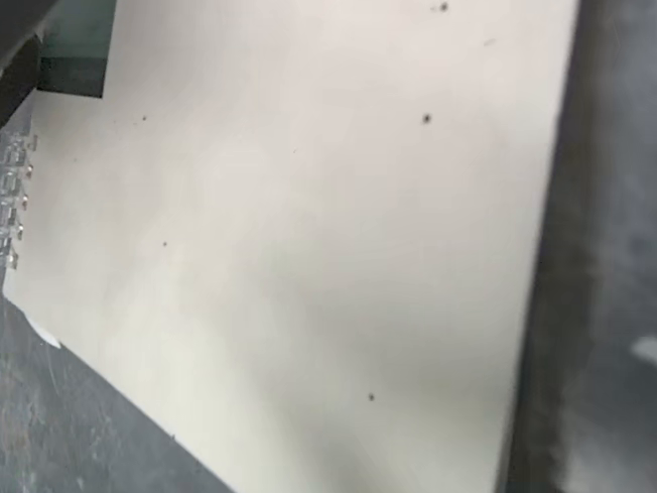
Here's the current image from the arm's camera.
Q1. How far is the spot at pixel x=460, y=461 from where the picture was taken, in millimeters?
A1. about 106 millimeters

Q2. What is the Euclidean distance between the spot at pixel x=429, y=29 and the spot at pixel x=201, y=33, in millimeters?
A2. about 62 millimeters

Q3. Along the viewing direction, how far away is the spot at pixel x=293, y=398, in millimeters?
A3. about 129 millimeters

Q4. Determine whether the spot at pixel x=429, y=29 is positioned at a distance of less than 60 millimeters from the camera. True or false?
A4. false

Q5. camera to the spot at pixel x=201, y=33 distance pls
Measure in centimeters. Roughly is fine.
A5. about 15 centimeters

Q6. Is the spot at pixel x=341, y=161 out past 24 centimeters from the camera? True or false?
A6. false

